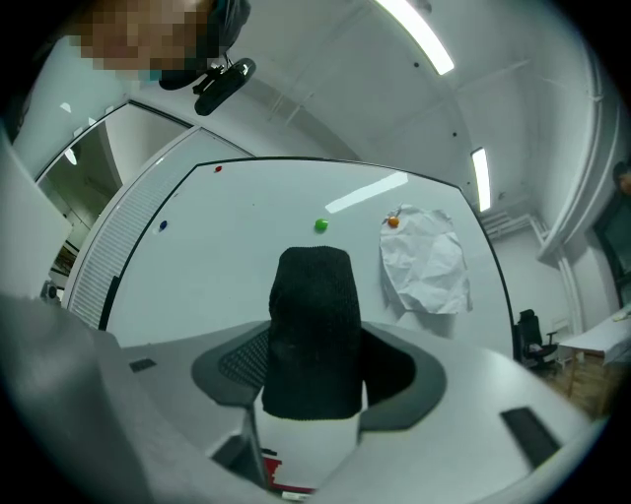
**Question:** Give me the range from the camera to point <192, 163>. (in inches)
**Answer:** Roughly 34.6 in from the viewpoint.

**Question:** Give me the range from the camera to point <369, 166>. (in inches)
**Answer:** Roughly 19.8 in from the viewpoint.

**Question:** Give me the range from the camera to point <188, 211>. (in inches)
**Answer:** Roughly 15.8 in from the viewpoint.

